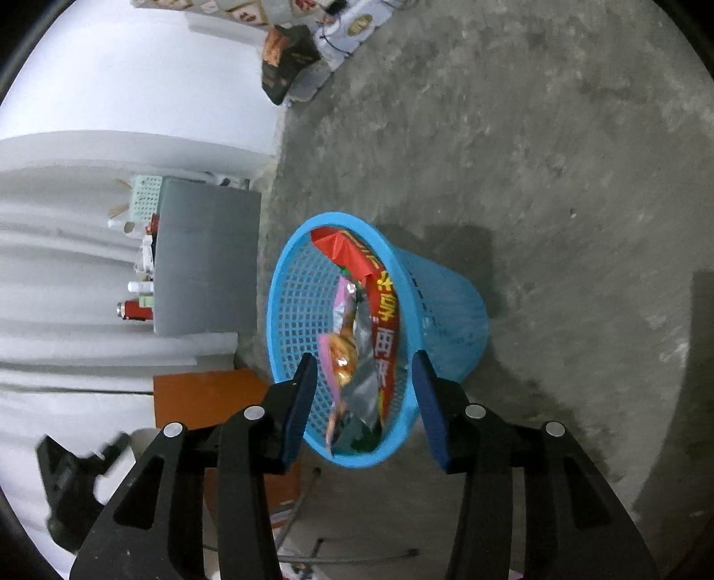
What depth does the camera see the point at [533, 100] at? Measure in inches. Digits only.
10.9

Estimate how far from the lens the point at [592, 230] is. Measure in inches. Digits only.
9.6

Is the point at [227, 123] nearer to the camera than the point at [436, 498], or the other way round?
point at [436, 498]

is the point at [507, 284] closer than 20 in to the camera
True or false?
true

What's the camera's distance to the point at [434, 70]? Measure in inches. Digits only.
16.0

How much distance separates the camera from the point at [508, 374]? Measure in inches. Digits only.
13.1

